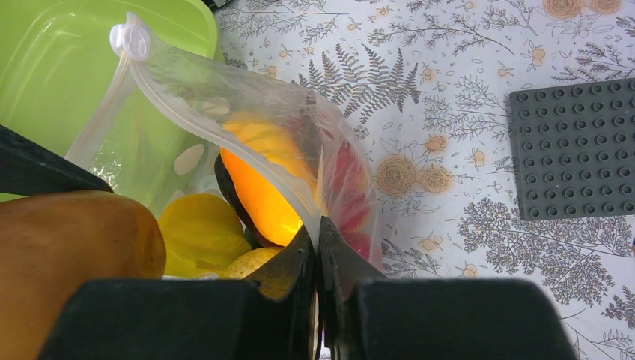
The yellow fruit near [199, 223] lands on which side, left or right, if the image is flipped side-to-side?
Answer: Right.
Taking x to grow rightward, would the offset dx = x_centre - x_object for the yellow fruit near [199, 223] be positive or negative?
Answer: Positive.
